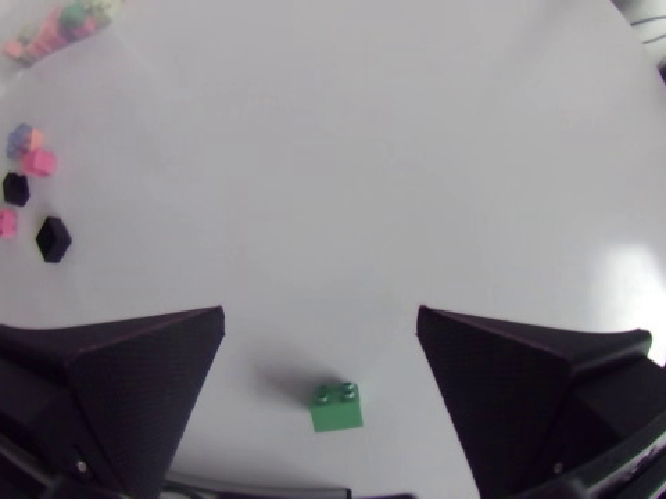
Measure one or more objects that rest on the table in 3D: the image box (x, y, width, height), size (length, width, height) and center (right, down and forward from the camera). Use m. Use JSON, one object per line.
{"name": "green toy brick", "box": [309, 383, 55, 49], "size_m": [0.031, 0.025, 0.032], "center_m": [0.003, 0.103, 0.194]}

